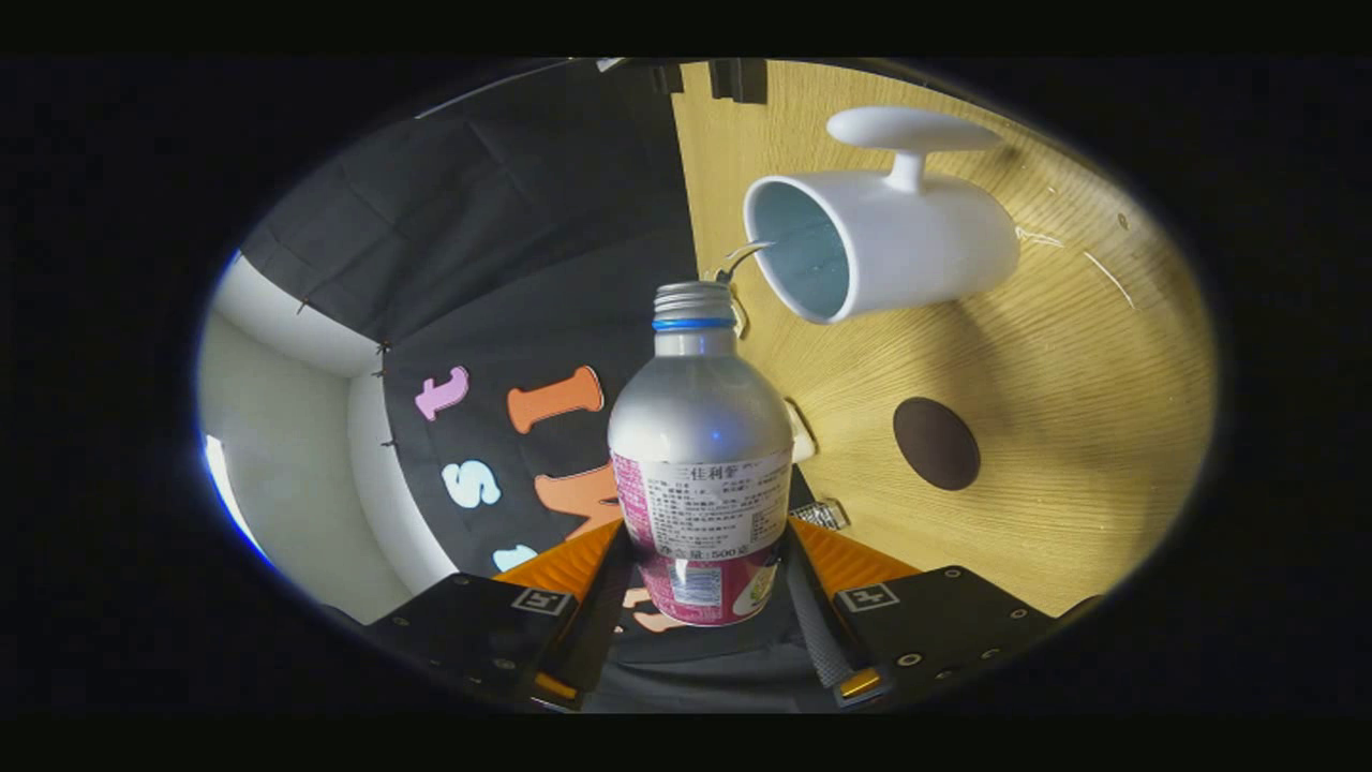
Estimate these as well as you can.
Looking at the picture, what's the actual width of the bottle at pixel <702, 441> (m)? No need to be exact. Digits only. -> 0.06
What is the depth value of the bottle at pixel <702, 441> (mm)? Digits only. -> 99
